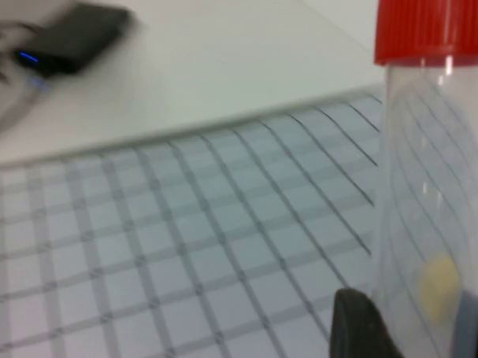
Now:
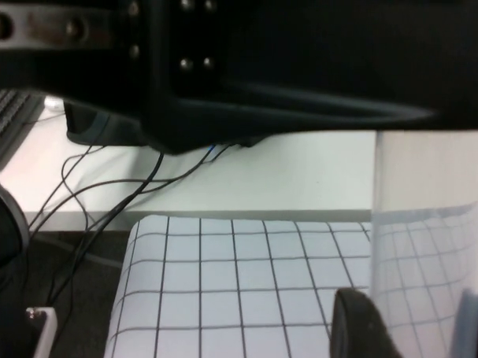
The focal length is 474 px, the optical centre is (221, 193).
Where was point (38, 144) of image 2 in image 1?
out of view
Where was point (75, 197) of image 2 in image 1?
out of view
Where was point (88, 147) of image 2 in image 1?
out of view
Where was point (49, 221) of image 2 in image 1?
out of view
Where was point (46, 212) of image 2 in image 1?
out of view
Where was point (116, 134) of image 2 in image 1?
out of view
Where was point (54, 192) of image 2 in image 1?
out of view
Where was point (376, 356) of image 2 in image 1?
on the gripper
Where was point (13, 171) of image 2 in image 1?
out of view
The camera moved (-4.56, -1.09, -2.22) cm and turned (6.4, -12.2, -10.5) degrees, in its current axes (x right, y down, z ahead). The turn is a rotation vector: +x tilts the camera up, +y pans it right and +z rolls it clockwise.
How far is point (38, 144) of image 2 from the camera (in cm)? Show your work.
Match in image 1: out of view, so can't triangulate
Estimated depth ≈ 63.7 cm
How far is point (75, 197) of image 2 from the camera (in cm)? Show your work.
Match in image 1: out of view, so can't triangulate
Estimated depth ≈ 53.2 cm
